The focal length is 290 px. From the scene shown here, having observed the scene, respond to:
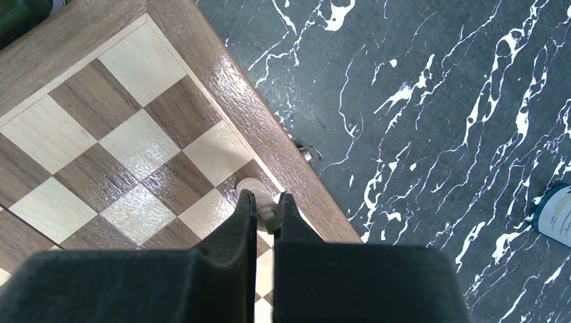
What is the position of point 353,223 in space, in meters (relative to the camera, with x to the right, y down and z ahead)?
(0.059, 0.051, 0.253)

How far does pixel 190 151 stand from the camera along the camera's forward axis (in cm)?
17.0

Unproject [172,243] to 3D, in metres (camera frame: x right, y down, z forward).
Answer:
(-0.072, 0.050, 0.184)

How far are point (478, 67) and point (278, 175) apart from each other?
192 mm

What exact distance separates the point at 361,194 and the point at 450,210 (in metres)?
0.10

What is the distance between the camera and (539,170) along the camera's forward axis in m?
0.30

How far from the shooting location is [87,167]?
0.16 m

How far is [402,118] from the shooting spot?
0.766 feet

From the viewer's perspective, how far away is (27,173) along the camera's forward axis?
0.15 m

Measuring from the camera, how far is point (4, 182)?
14.7cm

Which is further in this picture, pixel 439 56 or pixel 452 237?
pixel 452 237

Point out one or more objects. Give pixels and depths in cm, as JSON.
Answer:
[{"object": "light tan chessman", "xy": [251, 184], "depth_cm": 18.4}, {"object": "board", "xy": [262, 108], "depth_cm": 17.4}, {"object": "desk", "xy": [404, 101], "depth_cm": 22.9}]

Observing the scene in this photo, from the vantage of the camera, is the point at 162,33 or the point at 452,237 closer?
the point at 162,33

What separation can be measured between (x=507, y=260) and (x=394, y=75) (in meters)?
0.27

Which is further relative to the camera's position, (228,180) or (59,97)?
(228,180)

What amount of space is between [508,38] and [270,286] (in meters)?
0.28

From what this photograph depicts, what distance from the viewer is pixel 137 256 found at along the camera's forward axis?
34mm

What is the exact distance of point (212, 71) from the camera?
0.524ft
